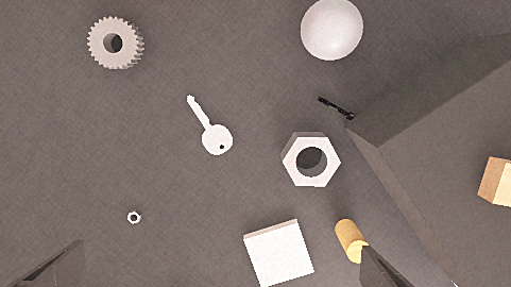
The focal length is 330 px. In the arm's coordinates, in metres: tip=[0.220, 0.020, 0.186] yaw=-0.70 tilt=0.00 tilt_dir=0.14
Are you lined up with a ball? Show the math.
Ball: pixel (331, 28)
Going straight down, the gripper lands at: (236, 157)
Gap right in the picture ≈ 0.062 m
Gap up in the picture ≈ 0.100 m
Picture right, in the arm's axes = (cos(yaw), sin(yaw)) = (cos(-0.70), sin(-0.70)) = (0.765, -0.644)
Picture up, in the arm's axes = (-sin(yaw), cos(yaw)) = (0.644, 0.765)
Move = gap right · picture right + gap up · picture up = 0.062 · (0.765, -0.644) + 0.100 · (0.644, 0.765) = (0.112, 0.037) m
Goal = tip + move = (0.220, 0.020) + (0.112, 0.037) = (0.332, 0.057) m
Distance to move = √(0.112² + 0.037²) = 0.118 m
Lined up (within 0.02 m)? 0.118 ≥ 0.02, so no
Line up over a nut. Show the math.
Nut: pixel (314, 172)
Going straight down, the gripper lands at: (236, 157)
Gap right in the picture ≈ 0.063 m
Gap up in the picture ≈ -0.007 m
Picture right, in the arm's axes = (cos(yaw), sin(yaw)) = (cos(-0.70), sin(-0.70)) = (0.765, -0.644)
Picture up, in the arm's axes = (-sin(yaw), cos(yaw)) = (0.644, 0.765)
Move = gap right · picture right + gap up · picture up = 0.063 · (0.765, -0.644) + (-0.007) · (0.644, 0.765) = (0.044, -0.046) m
Goal = tip + move = (0.220, 0.020) + (0.044, -0.046) = (0.264, -0.026) m
Distance to move = √(0.044² + (-0.046)²) = 0.064 m
Lined up to begin with (within 0.02 m)? 0.064 ≥ 0.02, so no
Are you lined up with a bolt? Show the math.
Bolt: pixel (337, 108)
Going straight down, the gripper lands at: (236, 157)
Gap right in the picture ≈ 0.080 m
Gap up in the picture ≈ 0.042 m
Picture right, in the arm's axes = (cos(yaw), sin(yaw)) = (cos(-0.70), sin(-0.70)) = (0.765, -0.644)
Picture up, in the arm's axes = (-sin(yaw), cos(yaw)) = (0.644, 0.765)
Move = gap right · picture right + gap up · picture up = 0.080 · (0.765, -0.644) + 0.042 · (0.644, 0.765) = (0.088, -0.019) m
Goal = tip + move = (0.220, 0.020) + (0.088, -0.019) = (0.308, 0.001) m
Distance to move = √(0.088² + (-0.019)²) = 0.090 m
Lined up (within 0.02 m)? 0.090 ≥ 0.02, so no
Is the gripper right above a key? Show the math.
Key: pixel (211, 132)
Going straight down, the gripper lands at: (236, 157)
Gap right in the picture ≈ -0.019 m
Gap up in the picture ≈ 0.022 m
Picture right, in the arm's axes = (cos(yaw), sin(yaw)) = (cos(-0.70), sin(-0.70)) = (0.765, -0.644)
Picture up, in the arm's axes = (-sin(yaw), cos(yaw)) = (0.644, 0.765)
Move = gap right · picture right + gap up · picture up = -0.019 · (0.765, -0.644) + 0.022 · (0.644, 0.765) = (0.000, 0.029) m
Goal = tip + move = (0.220, 0.020) + (0.000, 0.029) = (0.220, 0.049) m
Distance to move = √(0.000² + 0.029²) = 0.029 m
Lined up (within 0.02 m)? 0.029 ≥ 0.02, so no
